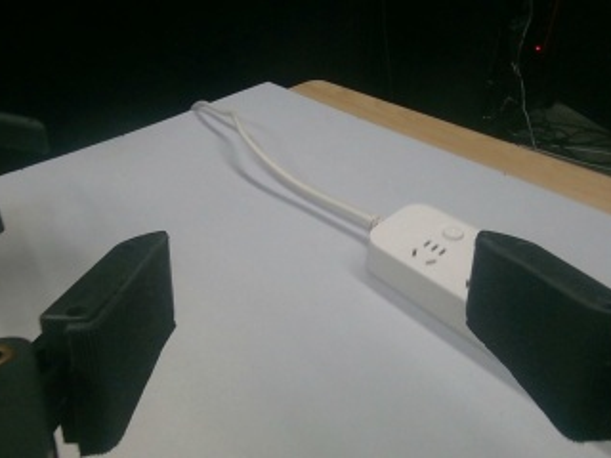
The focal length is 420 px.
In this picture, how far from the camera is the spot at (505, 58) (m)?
1.762 meters
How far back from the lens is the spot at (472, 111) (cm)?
159.1 centimeters
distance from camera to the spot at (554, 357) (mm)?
77 millimeters
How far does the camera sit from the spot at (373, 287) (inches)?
12.4 inches
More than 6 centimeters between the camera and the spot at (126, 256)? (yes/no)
Yes
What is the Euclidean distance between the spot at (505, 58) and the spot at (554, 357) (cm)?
199.1 centimeters
